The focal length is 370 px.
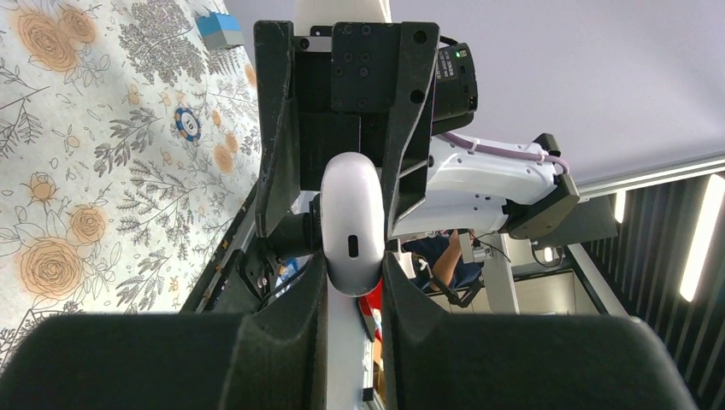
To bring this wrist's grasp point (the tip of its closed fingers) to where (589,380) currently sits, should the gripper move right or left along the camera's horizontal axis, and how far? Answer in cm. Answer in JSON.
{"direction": "right", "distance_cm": 2.1}

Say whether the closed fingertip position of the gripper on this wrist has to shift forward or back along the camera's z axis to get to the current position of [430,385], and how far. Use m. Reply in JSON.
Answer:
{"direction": "back", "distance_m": 0.096}

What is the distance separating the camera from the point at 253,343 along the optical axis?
1.75 inches

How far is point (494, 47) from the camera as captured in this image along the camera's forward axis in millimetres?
679

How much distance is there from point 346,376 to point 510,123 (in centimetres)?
61.9

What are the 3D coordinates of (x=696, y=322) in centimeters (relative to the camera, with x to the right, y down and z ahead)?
(275.9, 94.4, 302.3)

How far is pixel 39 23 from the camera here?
0.273 m

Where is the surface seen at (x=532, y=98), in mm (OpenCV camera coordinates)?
(336, -221, 732)

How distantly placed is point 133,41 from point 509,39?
1.975 feet

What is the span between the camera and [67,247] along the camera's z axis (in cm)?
25.5

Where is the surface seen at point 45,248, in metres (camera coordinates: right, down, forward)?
(-0.211, 0.026, 0.241)

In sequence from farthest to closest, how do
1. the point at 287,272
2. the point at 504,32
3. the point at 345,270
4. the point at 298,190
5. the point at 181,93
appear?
the point at 504,32, the point at 287,272, the point at 181,93, the point at 298,190, the point at 345,270

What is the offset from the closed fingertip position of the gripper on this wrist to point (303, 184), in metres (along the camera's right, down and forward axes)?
(-0.037, -0.034, 0.092)

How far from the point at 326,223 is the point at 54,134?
258mm

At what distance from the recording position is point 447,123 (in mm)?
323

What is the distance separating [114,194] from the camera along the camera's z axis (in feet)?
0.992

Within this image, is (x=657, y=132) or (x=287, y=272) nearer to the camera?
(x=287, y=272)

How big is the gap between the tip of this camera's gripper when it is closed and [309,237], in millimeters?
374

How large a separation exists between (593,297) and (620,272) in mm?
403

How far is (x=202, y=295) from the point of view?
38.1 cm

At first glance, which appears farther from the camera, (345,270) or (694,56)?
(694,56)

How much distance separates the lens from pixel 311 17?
0.726ft

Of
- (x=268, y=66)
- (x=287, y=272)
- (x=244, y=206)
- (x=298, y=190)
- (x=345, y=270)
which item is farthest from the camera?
(x=287, y=272)

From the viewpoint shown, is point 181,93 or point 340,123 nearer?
point 340,123

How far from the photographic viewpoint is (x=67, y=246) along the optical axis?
0.255 meters

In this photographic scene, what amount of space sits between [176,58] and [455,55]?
331 millimetres

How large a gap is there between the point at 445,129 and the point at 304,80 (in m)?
0.154
